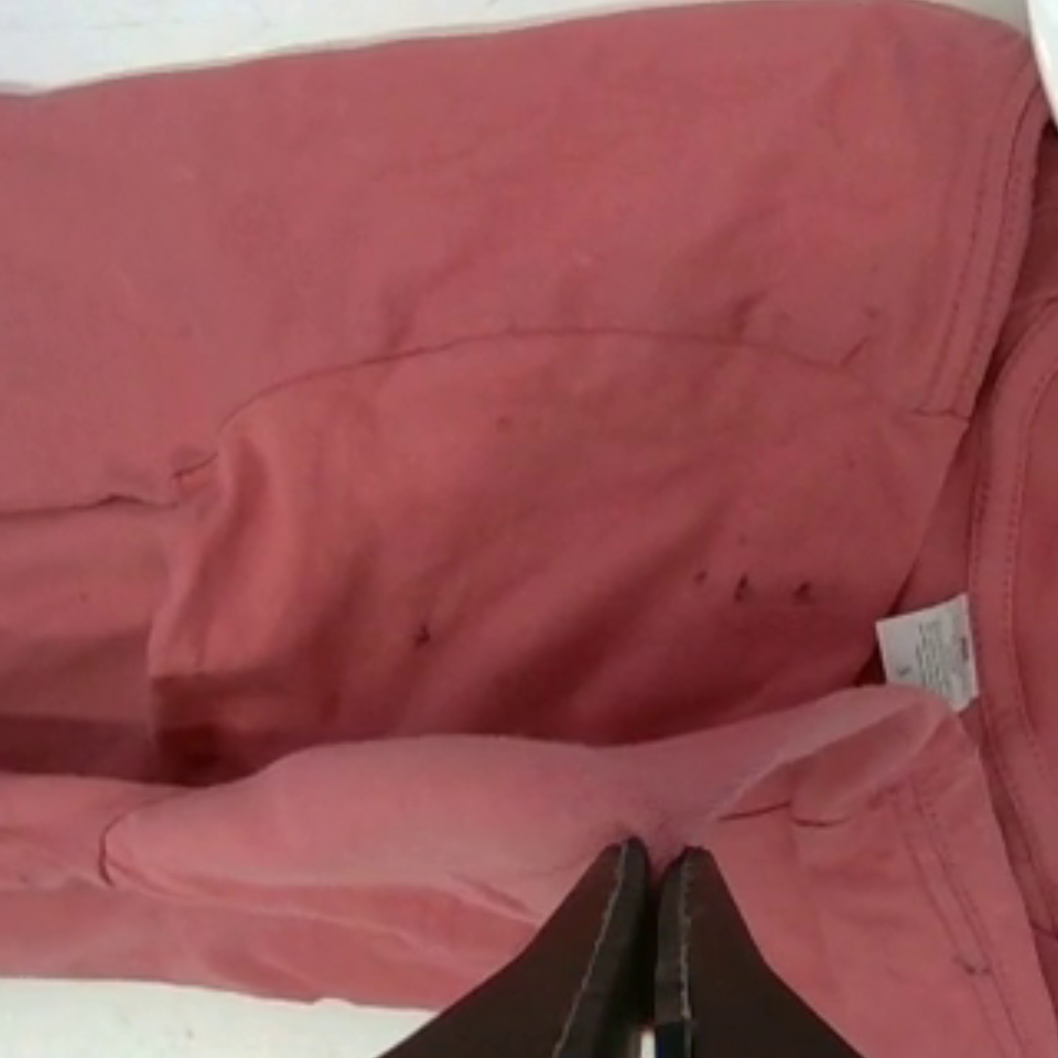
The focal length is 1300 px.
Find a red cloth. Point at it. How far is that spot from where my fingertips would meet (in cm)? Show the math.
Where the fingertips would meet: at (656, 872), depth ≈ 14.9 cm
Red cloth: at (484, 481), depth ≈ 31.6 cm
Forward = object depth − fingertip depth = 31.6 − 14.9 = 16.7 cm
Right of the fingertips ≈ -4.9 cm
Down from the fingertips ≈ -7.7 cm
Total distance = √(forward² + right² + down²) = √(16.7² + (-4.9)² + (-7.7)²) = 19.0 cm
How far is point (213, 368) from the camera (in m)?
0.33
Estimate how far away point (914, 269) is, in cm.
27.0
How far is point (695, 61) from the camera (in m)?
0.29
